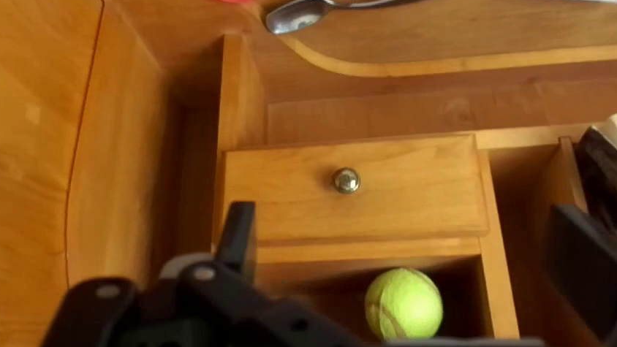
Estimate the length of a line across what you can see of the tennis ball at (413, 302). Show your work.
True size ≈ 5.8 cm
Endpoints: (366, 306), (441, 301)
Size in the image = √((441 - 366)² + (306 - 301)²) = 75 px
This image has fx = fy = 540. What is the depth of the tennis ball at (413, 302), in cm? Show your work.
Depth = focal length × true size / size in the image = 540 × 5.8 / 75 = 41.8 cm
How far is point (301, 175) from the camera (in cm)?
42.8
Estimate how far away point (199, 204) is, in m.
0.604
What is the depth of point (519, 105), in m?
0.599
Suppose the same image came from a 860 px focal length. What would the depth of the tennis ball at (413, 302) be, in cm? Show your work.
Depth = focal length × true size / size in the image = 860 × 5.8 / 75 = 66.5 cm
